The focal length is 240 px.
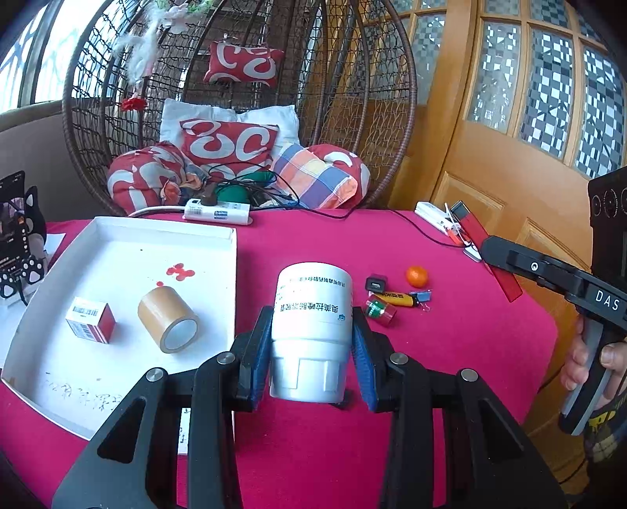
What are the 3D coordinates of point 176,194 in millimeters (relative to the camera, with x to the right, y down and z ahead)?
(-291, -136, 459)

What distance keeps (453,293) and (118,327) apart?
1.698 ft

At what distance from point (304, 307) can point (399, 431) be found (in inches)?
2.30

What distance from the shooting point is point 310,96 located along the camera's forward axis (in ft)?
2.883

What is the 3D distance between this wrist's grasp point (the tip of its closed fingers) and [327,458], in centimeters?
13.9

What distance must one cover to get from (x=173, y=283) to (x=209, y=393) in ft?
0.850

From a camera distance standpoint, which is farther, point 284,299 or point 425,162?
point 425,162

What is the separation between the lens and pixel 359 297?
1.112ft

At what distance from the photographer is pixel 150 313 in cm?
18.1

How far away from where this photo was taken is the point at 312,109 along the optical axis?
892mm

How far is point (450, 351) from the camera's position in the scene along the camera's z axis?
0.898 feet

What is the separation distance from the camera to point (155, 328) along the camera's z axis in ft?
0.574

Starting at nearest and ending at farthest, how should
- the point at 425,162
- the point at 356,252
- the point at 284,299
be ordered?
the point at 284,299 < the point at 356,252 < the point at 425,162

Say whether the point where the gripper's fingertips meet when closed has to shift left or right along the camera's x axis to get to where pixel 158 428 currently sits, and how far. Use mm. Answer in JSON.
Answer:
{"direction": "left", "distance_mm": 43}

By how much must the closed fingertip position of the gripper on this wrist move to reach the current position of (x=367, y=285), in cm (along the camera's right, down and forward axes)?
(8.0, 0.6, 19.9)

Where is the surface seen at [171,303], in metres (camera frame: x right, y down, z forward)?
(-0.129, 0.044, 0.195)

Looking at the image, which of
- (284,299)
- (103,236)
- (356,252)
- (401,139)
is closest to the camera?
(284,299)

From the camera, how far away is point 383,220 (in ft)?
1.968

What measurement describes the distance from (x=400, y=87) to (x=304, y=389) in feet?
2.789

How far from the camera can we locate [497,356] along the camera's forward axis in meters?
0.271

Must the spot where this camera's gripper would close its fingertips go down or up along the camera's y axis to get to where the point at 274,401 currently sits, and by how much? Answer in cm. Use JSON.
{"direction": "down", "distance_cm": 9.8}

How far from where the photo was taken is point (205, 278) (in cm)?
29.7

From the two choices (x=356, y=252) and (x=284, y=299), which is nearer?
(x=284, y=299)

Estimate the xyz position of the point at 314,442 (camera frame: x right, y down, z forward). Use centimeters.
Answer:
(0.4, 16.1, 16.3)

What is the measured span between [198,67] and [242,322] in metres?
1.013

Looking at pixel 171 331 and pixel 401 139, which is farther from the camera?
pixel 401 139

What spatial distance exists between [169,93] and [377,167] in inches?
32.81
